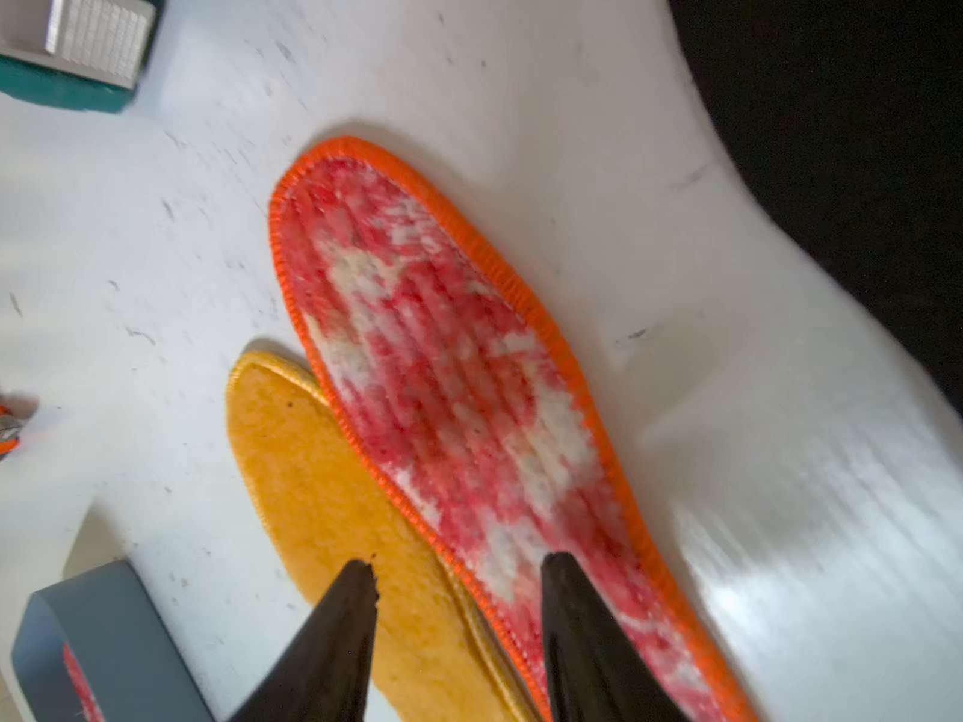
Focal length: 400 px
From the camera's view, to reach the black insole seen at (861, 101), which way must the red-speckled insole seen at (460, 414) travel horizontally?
Right.
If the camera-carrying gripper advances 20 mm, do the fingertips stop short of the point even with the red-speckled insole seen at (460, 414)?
Yes.
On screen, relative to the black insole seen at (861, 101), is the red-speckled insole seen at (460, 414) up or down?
Down.
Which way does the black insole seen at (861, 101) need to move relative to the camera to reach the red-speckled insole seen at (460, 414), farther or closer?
Farther.
